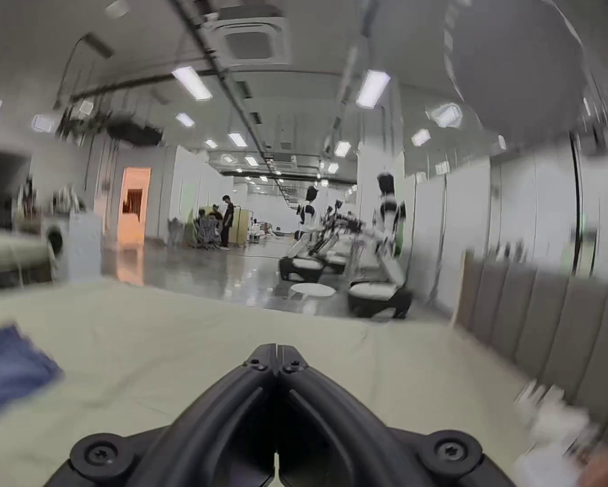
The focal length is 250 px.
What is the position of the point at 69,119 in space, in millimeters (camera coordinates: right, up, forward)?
(-6366, 3506, 4390)

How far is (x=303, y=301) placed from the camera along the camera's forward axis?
1.61m

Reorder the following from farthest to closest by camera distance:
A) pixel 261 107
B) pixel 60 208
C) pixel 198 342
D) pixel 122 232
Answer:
pixel 261 107 → pixel 122 232 → pixel 60 208 → pixel 198 342

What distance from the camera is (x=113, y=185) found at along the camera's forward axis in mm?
6583

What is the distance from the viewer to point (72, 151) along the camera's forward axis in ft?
16.64

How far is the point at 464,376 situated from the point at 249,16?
3.59 meters

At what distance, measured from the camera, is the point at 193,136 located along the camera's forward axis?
25.319 ft

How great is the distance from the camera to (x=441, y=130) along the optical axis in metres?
7.46

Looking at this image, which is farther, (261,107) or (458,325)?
(261,107)

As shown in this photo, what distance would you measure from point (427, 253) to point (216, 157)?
725.4 centimetres

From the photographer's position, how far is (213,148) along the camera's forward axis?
7900 millimetres

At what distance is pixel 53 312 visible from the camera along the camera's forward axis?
57.0cm

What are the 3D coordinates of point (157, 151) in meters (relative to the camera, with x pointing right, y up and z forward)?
(-4.482, 2.864, 6.652)

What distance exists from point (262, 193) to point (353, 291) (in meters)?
6.34

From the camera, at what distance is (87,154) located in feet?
18.58

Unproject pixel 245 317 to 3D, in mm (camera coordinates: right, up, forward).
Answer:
(-239, -307, 1007)

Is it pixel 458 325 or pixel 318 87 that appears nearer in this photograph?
pixel 458 325

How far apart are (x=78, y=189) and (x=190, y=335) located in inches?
322.63

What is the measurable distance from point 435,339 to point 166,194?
7648 millimetres

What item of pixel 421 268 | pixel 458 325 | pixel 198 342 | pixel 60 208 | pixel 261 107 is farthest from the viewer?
pixel 261 107

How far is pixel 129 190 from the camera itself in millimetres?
6627

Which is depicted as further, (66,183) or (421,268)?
(66,183)

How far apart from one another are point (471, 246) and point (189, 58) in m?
7.10
